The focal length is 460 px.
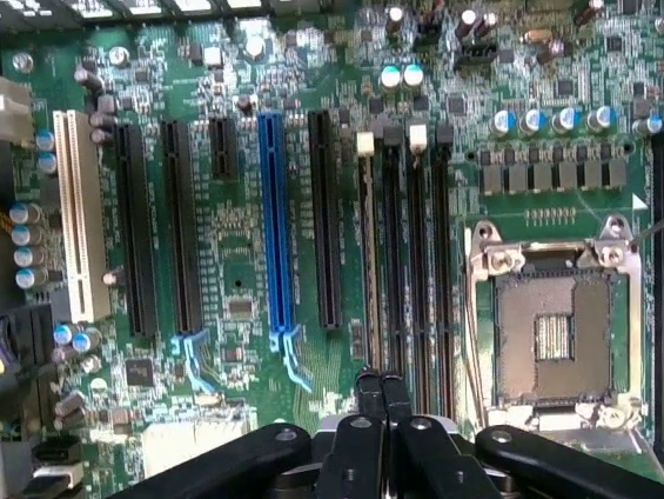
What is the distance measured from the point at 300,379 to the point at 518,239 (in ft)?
0.358

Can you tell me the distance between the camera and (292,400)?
0.205 m

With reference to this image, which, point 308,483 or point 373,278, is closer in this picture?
point 308,483

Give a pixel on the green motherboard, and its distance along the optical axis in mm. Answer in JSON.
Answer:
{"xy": [241, 258], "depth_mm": 202}

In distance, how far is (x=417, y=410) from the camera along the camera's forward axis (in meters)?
0.199

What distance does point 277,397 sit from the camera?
0.205 m

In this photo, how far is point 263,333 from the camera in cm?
20.4

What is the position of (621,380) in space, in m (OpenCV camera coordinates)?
(0.126, 0.057, 0.197)

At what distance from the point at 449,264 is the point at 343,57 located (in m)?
0.098

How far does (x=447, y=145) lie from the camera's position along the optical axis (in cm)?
17.9

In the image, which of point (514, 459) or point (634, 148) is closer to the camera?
point (514, 459)

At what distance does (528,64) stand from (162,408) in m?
0.218

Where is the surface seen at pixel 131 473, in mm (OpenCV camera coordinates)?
(-92, 103, 211)

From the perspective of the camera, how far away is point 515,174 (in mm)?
189

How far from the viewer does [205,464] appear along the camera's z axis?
0.089 m

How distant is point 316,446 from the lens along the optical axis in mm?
107

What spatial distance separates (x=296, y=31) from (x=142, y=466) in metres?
0.205

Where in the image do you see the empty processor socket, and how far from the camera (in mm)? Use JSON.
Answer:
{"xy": [554, 328], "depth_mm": 197}

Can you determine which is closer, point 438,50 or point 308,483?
point 308,483
